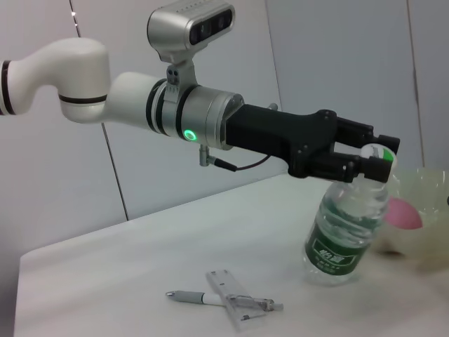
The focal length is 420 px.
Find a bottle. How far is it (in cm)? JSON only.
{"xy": [351, 213], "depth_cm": 41.1}
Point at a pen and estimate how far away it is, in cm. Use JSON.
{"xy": [195, 298], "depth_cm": 49.3}
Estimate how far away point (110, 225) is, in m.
0.88
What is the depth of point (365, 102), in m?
0.74
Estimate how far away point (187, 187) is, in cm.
94.1
